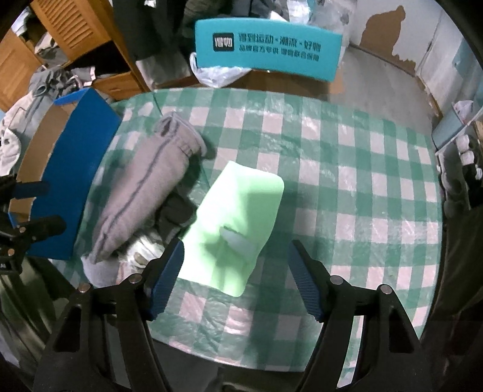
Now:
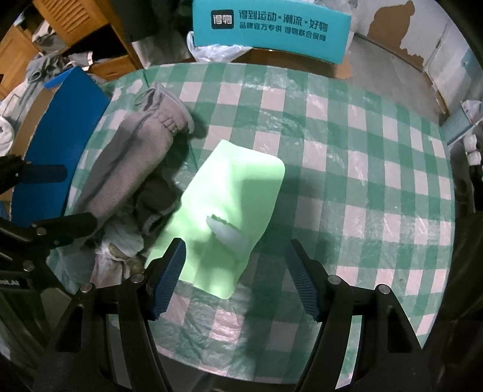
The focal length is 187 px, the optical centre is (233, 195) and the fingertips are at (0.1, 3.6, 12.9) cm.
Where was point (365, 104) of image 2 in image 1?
[353, 122]
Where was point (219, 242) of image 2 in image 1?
[230, 249]
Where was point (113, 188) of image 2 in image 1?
[141, 204]
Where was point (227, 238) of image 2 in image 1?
[237, 244]
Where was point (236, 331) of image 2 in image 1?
[248, 324]
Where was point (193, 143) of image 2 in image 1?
[205, 163]
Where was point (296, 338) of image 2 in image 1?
[300, 330]
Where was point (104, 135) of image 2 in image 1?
[119, 155]
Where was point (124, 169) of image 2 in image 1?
[150, 189]
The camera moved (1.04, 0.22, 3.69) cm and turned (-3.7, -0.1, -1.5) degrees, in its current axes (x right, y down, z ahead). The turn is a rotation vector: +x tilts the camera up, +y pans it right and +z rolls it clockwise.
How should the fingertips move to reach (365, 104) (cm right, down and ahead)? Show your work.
Match in image 1: (353, 122)
Lens distortion: too large to triangulate
Depth by eye ≈ 19.2 cm
Right of the camera ≈ 18.6 cm
Down from the camera ≈ -12.9 cm
Offset = (right, down, depth) − fingertips = (18.6, -12.9, 19.2) − (0.1, 3.6, 12.9) = (18.5, -16.5, 6.3) cm
Between the fingers? no
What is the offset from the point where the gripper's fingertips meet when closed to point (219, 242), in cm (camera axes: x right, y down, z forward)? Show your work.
Match in image 1: (230, 249)
Lens distortion: too large to triangulate
Depth by eye ≈ 19.2 cm
Right of the camera ≈ -1.5 cm
Down from the camera ≈ 5.0 cm
Offset = (right, down, depth) − fingertips = (-1.5, 5.0, 19.2) − (0.1, 3.6, 12.9) = (-1.6, 1.4, 6.3) cm
Between the fingers? no
